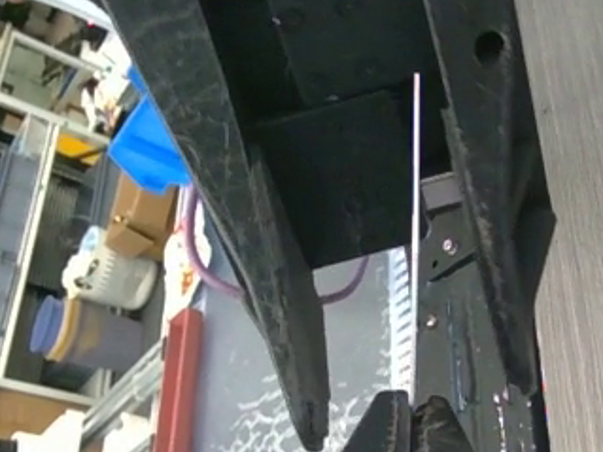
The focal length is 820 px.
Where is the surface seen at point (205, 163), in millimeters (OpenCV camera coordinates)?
(-22, -14, 202)

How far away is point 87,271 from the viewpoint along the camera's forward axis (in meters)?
3.778

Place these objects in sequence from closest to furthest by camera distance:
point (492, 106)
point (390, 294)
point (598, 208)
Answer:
point (492, 106) < point (598, 208) < point (390, 294)

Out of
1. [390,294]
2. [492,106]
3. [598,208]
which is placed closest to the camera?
[492,106]

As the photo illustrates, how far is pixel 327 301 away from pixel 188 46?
1.202ft

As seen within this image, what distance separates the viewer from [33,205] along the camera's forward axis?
442.5 cm

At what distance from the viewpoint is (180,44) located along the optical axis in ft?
0.666

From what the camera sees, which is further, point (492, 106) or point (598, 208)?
point (598, 208)

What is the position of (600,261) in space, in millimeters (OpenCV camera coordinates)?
(168, 20, 441)

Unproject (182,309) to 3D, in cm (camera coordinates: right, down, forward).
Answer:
(-13.4, 9.8, 97.3)

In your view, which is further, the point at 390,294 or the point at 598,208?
the point at 390,294

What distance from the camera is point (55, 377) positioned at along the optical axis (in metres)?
3.990

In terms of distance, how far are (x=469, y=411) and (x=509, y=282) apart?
1.097ft

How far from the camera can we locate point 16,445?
3.602 feet

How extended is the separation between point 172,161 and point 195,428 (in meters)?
0.359

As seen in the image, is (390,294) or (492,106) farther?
(390,294)

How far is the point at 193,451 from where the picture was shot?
0.832 m

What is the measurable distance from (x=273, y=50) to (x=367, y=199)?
0.049 metres

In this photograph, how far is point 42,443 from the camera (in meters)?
1.107

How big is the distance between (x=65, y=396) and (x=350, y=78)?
148.93 inches

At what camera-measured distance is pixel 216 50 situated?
208 mm

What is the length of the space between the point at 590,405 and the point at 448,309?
5.80 inches

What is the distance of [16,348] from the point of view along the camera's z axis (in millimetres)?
3982
